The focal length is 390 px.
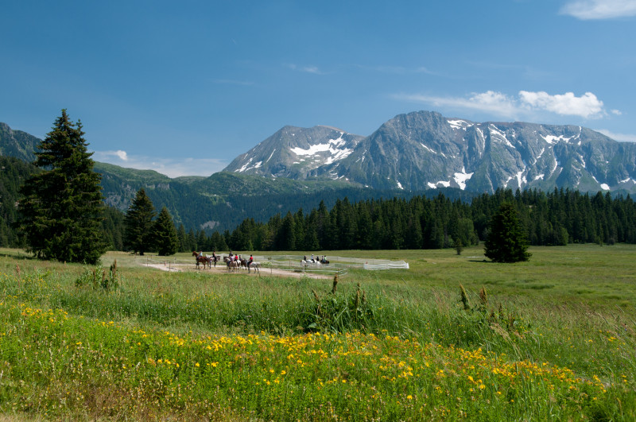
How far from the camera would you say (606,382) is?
6008mm

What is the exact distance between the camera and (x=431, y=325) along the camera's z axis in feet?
30.4

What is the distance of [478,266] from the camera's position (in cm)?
5191

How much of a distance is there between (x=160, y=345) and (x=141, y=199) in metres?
68.1

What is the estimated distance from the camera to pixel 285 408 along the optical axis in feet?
15.6

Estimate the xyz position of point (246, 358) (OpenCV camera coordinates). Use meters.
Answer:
(-1.07, 2.20, 5.78)

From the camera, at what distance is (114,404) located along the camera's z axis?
4672 mm

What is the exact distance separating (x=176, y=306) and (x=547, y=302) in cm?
1974

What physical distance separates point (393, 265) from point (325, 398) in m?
49.0

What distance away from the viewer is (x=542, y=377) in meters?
5.81

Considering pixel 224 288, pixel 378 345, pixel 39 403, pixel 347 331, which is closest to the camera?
pixel 39 403

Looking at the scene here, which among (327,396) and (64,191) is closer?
(327,396)

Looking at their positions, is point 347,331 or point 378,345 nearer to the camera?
point 378,345

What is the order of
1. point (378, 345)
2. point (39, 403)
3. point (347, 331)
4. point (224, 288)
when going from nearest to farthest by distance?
point (39, 403)
point (378, 345)
point (347, 331)
point (224, 288)

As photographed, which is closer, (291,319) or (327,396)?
(327,396)

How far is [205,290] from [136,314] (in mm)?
3681

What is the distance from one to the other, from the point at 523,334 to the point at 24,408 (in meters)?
8.87

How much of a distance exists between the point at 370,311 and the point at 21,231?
34885mm

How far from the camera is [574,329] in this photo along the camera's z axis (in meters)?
9.90

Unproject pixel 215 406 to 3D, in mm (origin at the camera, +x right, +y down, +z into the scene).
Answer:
(-1268, 2428, 4805)

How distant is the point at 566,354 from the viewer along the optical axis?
785 centimetres

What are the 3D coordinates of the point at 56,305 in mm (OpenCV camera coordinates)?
(-7274, 2635, 10781)

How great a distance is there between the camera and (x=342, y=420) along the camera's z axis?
461 centimetres
